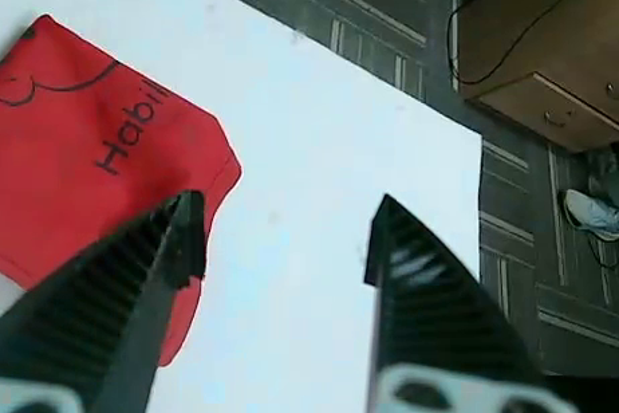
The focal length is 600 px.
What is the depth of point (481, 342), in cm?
8.9
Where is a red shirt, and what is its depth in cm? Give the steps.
Location: (69, 144)
Edge pixels: (12, 278), (137, 73)
Span in pixels = √((137 - 12)² + (278 - 73)²) = 240 px
Physical span ≈ 13.7 cm
Distance from the camera = focal length × physical span / span in pixels = 600 × 13.7 / 240 = 34.2 cm
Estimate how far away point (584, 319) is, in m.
1.753
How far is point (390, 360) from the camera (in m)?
0.084
